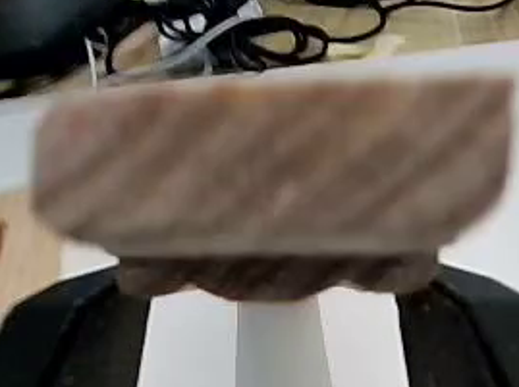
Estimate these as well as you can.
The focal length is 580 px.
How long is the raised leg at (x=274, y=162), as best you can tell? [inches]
~2.0 in
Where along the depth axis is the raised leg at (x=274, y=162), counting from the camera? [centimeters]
~6.3 cm
